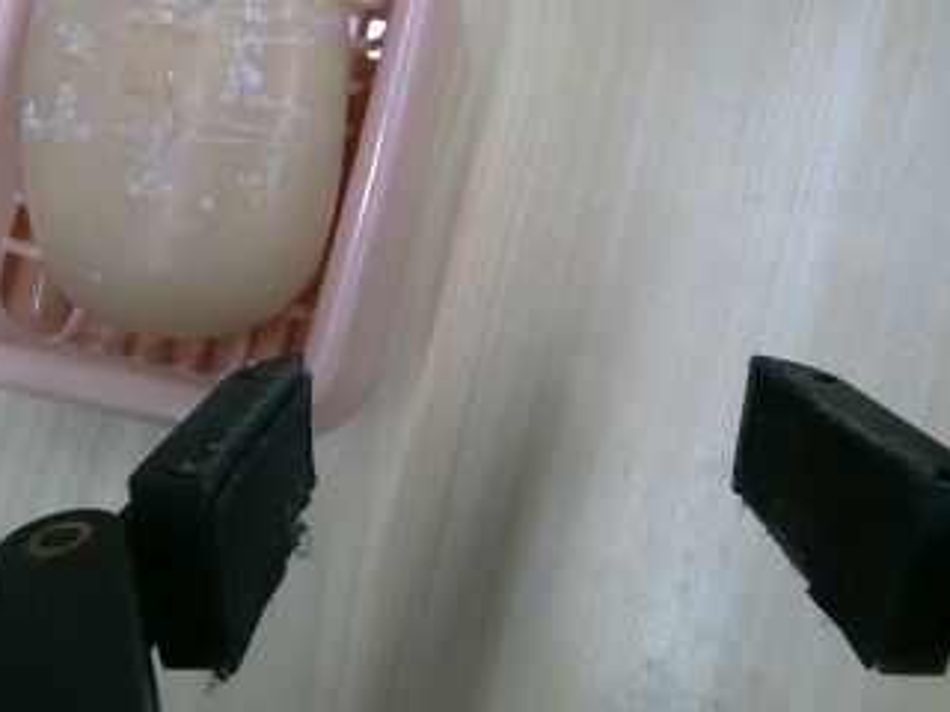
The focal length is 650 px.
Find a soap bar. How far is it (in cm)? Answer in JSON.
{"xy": [188, 90], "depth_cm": 10.7}
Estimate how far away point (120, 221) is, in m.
0.11
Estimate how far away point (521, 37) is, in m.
0.15
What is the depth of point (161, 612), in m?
0.07
